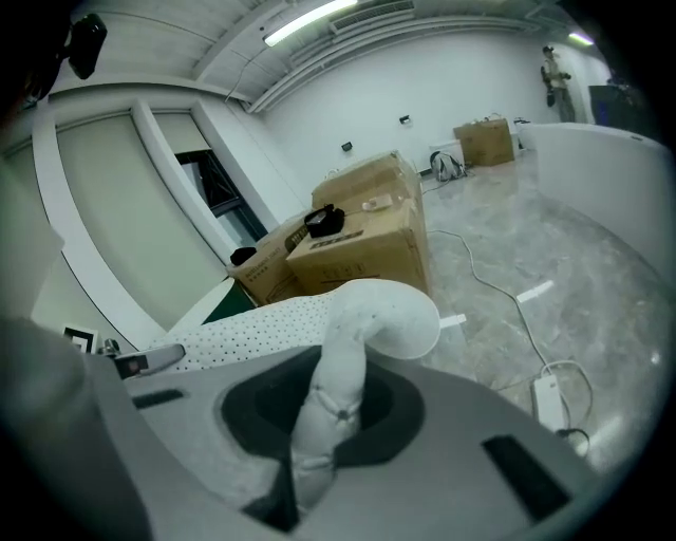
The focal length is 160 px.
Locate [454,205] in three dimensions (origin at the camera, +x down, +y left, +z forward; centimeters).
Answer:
(-60.0, -116.0, 121.9)

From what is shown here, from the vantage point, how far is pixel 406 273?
50.1 cm

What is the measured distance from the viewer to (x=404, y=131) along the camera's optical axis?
211.0cm

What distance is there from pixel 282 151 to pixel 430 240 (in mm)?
3006

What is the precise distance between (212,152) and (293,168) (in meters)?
1.553

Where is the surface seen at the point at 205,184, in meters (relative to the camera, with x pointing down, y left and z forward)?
(-1.099, 1.627, 1.594)

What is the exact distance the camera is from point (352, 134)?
2.302m

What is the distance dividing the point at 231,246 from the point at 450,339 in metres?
1.628

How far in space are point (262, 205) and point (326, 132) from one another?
1.893 metres

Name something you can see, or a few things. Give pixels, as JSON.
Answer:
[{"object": "mat", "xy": [375, 311]}]

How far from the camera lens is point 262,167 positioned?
1924 millimetres

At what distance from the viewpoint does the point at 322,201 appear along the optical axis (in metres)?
0.890

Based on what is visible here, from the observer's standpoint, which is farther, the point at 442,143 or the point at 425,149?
the point at 425,149

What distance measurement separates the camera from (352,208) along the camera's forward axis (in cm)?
76.7

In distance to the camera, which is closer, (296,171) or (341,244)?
(341,244)

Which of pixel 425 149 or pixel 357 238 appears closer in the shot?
pixel 357 238

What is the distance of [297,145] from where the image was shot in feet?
8.273

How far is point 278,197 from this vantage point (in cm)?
208.0
